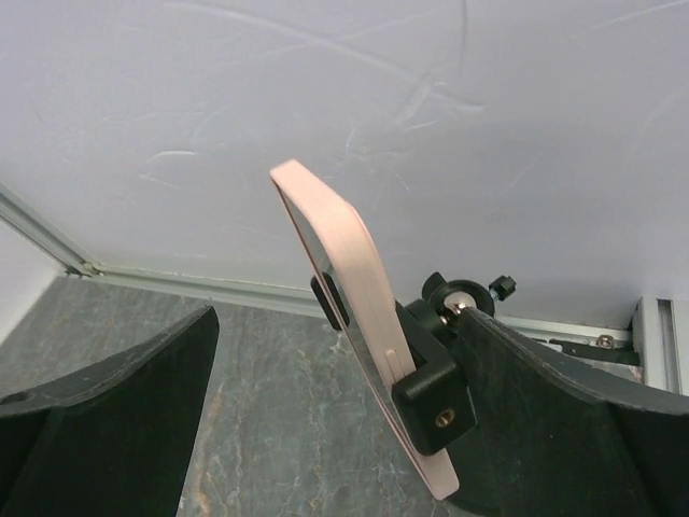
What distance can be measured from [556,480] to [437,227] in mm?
252

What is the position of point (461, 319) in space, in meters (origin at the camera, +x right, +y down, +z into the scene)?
(0.041, 0.021, 0.145)

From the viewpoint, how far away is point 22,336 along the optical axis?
544mm

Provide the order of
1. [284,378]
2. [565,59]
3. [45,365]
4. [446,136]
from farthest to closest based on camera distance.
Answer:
[45,365] → [284,378] → [446,136] → [565,59]

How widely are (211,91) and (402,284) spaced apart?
22.9 cm

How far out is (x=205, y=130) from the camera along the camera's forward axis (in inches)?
12.80

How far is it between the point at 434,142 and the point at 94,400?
9.27 inches

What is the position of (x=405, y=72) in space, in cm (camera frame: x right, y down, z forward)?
(3.5, -10.3, 23.2)

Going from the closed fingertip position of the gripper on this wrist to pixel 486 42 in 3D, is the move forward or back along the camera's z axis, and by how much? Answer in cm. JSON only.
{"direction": "forward", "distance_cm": 5.7}

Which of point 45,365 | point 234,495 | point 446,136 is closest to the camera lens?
point 446,136

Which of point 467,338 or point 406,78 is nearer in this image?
point 467,338

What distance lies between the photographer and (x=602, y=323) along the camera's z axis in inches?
13.68

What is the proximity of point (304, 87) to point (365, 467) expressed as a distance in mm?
271

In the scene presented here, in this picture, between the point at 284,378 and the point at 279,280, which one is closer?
the point at 284,378

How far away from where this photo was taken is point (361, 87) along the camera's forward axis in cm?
25.0

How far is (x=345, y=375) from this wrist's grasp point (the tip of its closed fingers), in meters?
0.23

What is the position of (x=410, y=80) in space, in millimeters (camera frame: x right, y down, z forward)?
(38, -100, 235)

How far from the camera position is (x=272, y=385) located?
15.01 inches

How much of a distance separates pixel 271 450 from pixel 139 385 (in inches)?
11.15

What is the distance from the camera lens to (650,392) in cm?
7.8

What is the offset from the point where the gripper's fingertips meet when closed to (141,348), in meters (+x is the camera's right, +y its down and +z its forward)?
(-0.049, 0.002, -0.044)

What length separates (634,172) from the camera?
0.24 meters

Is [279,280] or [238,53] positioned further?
[279,280]

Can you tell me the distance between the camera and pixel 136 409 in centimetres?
9.0

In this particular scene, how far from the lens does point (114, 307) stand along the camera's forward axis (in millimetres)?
521

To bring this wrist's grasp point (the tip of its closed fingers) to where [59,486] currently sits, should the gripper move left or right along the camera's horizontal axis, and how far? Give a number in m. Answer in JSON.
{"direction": "left", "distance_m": 0.043}

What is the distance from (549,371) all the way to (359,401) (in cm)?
27.4
